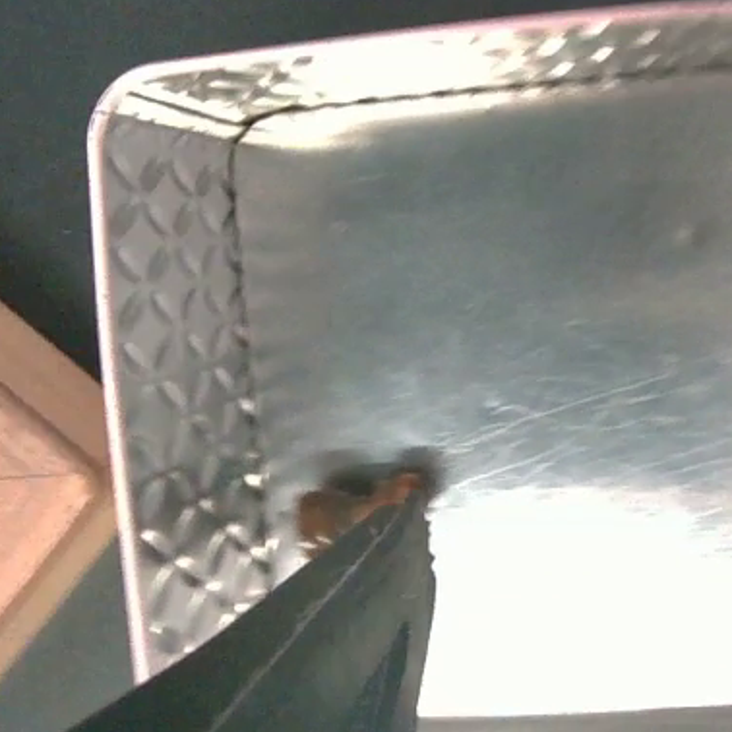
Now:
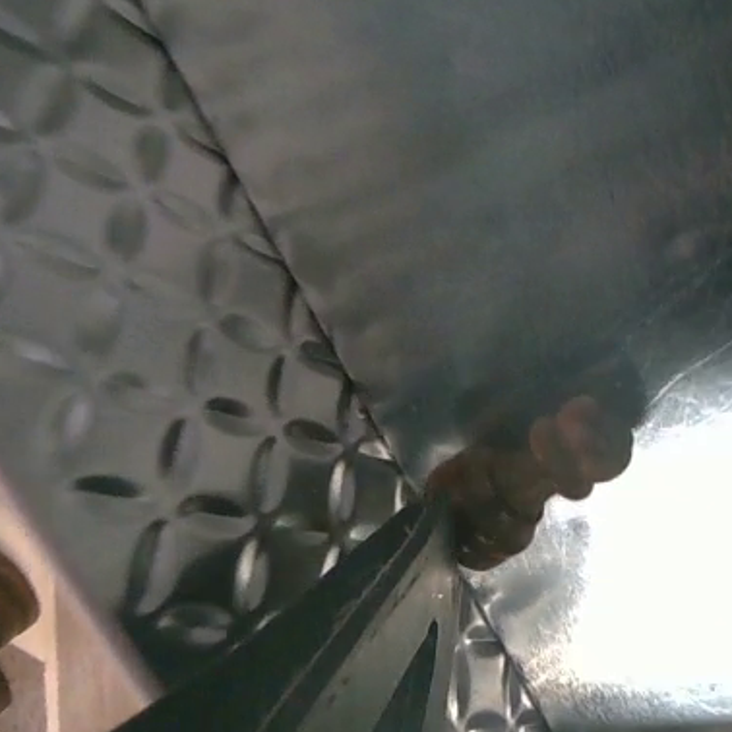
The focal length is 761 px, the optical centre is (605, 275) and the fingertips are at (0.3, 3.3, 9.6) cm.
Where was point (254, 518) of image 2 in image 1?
[194, 493]
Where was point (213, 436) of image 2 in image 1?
[192, 440]
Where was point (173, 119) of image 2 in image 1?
[224, 241]
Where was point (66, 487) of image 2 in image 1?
[130, 433]
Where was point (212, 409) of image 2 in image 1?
[195, 423]
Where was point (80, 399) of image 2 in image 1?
[147, 390]
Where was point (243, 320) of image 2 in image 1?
[222, 376]
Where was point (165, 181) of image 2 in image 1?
[212, 278]
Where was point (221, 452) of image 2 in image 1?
[192, 450]
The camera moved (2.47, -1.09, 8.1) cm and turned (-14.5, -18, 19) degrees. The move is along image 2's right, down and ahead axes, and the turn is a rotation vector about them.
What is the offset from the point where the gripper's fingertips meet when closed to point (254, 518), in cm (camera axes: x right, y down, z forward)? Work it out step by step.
In image 1: (194, 493)
Lens distortion: small
Corrected for the turn = (194, 493) rotated by (14.5, 18, -19) degrees = (524, 353)
Shift in x = 524 - 254 = 270 px
Pixels from centre = 524 - 605 = -81 px
Depth = (focal length * move right - pixels from centre * move ahead) / shift = (761 * 2.47 - (-81) * 8.1) / 270 = (1879.67 - (-656.1)) / 270 = 2535.77 / 270 = 9.4 cm
Right of the camera = (x - centre x) * depth / focal length = (254 - 605) * 9.4 / 761 = -4.3 cm
Down from the camera = (y - centre y) * depth / focal length = (518 - 275) * 9.4 / 761 = 3.0 cm
Offset = (right, down, depth) - fingertips = (-4.3, 3.0, 9.4) - (0.3, 3.3, 9.6) = (-4.6, -0.3, -0.2) cm
Between the fingers? maybe
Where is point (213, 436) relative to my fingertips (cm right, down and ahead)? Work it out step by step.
In image 1: (192, 440)
Lens distortion: small
Corrected for the turn = (192, 440) rotated by (14.5, 18, -19) degrees = (505, 313)
Shift in x = 505 - 213 = 292 px
Pixels from centre = 505 - 605 = -100 px
Depth = (focal length * move right - pixels from centre * move ahead) / shift = (761 * 2.47 - (-100) * 8.1) / 292 = (1879.67 - (-810)) / 292 = 2689.67 / 292 = 9.2 cm
Right of the camera = (x - centre x) * depth / focal length = (213 - 605) * 9.2 / 761 = -4.7 cm
Down from the camera = (y - centre y) * depth / focal length = (436 - 275) * 9.2 / 761 = 1.9 cm
Offset = (right, down, depth) - fingertips = (-4.7, 1.9, 9.2) - (0.3, 3.3, 9.6) = (-5.0, -1.4, -0.4) cm
Between the fingers? no
